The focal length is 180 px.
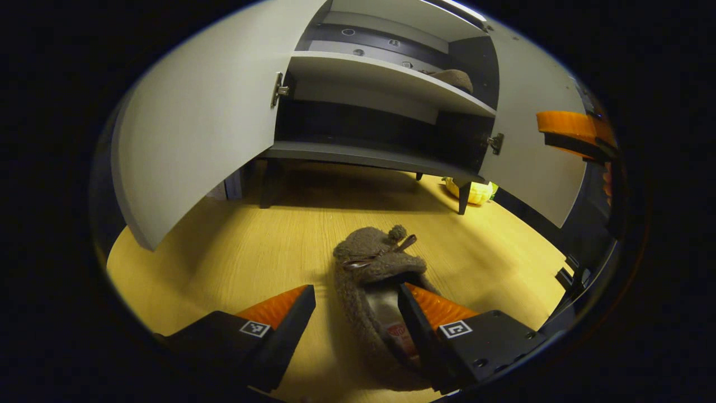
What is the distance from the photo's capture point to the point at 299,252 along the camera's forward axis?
0.767ft

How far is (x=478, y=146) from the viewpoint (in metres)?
0.360

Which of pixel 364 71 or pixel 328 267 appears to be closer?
pixel 328 267

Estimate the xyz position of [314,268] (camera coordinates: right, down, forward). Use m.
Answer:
(-0.057, 0.092, 0.215)

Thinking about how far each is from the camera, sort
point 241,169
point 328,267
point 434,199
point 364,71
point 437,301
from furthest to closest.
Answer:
point 434,199, point 241,169, point 364,71, point 328,267, point 437,301

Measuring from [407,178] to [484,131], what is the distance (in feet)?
1.128

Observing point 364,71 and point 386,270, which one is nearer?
point 386,270

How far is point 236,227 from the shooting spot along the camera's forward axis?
0.247 meters

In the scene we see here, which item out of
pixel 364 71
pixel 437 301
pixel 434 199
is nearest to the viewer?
pixel 437 301

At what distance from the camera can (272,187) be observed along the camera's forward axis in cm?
30.7

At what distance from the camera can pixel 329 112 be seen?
1.611 ft

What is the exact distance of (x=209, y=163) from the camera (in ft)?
0.298

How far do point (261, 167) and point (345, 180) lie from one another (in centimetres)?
27.8

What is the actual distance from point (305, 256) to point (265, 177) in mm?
181

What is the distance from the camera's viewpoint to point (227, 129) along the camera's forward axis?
0.103 meters

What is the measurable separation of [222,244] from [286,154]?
186 millimetres

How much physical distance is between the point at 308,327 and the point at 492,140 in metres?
0.510

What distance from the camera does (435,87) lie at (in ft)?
0.829

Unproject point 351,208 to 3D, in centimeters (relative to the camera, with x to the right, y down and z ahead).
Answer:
(-1.5, 0.6, 37.0)

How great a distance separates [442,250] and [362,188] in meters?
0.276

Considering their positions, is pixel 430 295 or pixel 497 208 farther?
pixel 497 208

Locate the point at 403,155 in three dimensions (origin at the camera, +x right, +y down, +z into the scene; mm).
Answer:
(93, -118, 351)

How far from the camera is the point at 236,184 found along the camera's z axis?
12.06 inches
